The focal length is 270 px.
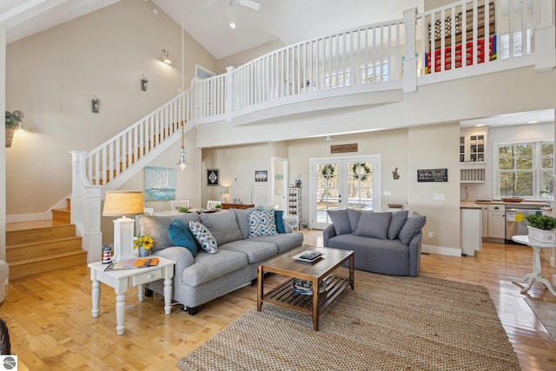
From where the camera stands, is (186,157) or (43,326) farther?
(186,157)

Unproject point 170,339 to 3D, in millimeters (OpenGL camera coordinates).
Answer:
(-931, -1334, -2336)

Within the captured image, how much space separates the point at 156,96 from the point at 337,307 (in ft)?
22.5

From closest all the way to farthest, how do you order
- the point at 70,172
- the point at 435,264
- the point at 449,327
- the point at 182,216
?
the point at 449,327 < the point at 182,216 < the point at 435,264 < the point at 70,172

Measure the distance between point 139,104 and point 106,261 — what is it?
17.2ft

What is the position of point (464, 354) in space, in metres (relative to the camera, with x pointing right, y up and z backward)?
(1.46, -1.32, -2.12)

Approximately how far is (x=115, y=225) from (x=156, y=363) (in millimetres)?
1487

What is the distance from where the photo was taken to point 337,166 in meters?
7.47

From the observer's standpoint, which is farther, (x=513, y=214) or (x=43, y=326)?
(x=513, y=214)

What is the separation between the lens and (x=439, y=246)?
197 inches

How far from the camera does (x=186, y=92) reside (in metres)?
6.88

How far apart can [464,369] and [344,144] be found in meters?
5.88

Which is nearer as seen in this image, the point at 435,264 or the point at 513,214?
the point at 435,264

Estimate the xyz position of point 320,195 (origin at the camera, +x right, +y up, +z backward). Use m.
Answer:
(1.21, -0.30, -7.72)

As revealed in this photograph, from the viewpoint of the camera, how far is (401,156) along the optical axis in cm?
651

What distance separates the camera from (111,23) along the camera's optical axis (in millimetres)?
6141

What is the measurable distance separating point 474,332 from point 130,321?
3190 millimetres

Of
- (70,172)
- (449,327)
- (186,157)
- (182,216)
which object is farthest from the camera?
(186,157)

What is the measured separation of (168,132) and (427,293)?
20.2 ft

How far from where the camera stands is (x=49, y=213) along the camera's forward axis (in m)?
5.25

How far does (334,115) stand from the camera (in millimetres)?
5051

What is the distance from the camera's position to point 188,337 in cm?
237

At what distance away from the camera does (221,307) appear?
295cm
